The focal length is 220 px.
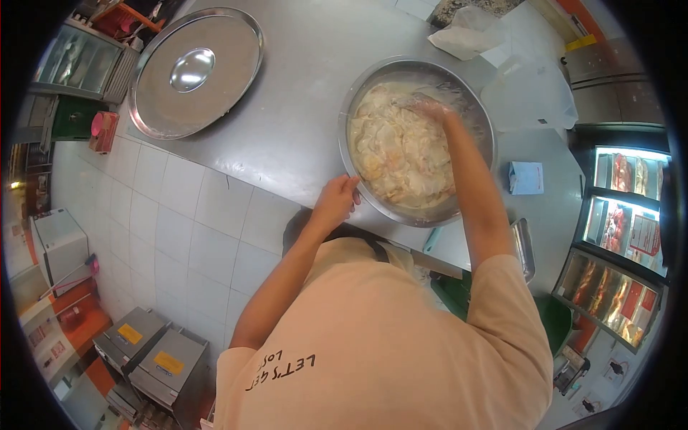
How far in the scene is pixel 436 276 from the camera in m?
1.49

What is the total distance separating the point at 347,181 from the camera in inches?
15.74

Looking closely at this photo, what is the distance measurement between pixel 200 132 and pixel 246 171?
0.607ft

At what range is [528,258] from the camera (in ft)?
1.92

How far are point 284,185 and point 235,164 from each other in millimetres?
145

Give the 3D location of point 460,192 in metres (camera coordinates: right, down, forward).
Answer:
(0.208, -0.041, 0.338)

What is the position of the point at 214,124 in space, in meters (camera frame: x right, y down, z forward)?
(-0.336, -0.246, 0.480)

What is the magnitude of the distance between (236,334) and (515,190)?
83.1cm

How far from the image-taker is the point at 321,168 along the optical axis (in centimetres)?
54.7

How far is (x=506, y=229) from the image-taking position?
26.5cm

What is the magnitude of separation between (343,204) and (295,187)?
7.95 inches

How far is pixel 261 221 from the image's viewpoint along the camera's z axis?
1.36 metres

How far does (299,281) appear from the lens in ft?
1.13

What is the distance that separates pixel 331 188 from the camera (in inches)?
15.38

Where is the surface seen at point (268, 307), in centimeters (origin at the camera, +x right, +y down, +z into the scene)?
(-11.6, 14.9, 32.6)

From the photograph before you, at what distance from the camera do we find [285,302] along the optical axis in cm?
32.9

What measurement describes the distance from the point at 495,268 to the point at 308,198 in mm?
435
